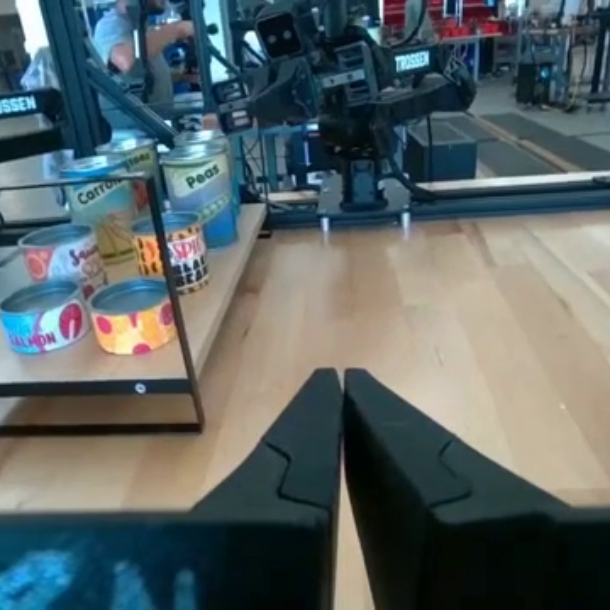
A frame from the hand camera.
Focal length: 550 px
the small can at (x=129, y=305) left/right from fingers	13 cm left
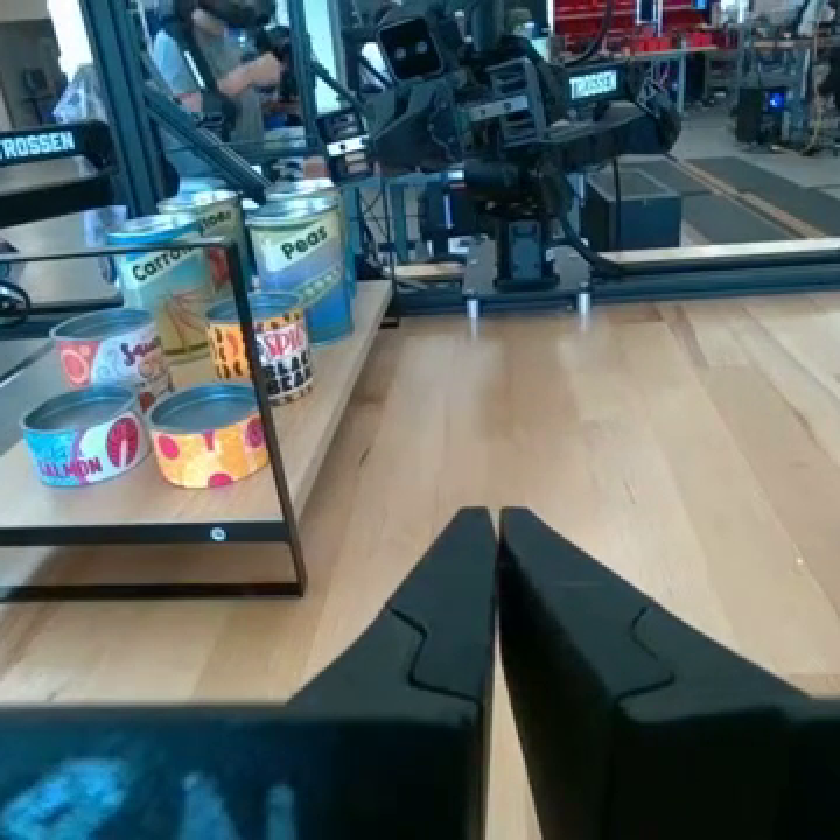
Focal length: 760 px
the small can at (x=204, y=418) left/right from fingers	13 cm left
